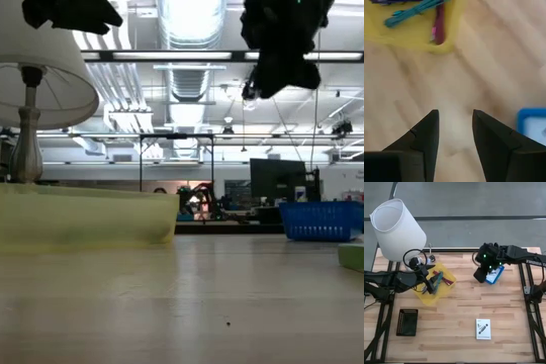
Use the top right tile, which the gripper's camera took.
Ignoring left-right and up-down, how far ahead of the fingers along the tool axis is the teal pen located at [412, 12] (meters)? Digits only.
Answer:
0.282
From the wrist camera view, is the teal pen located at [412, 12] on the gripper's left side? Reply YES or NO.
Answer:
YES
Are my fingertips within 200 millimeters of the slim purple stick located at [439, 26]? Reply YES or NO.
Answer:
NO
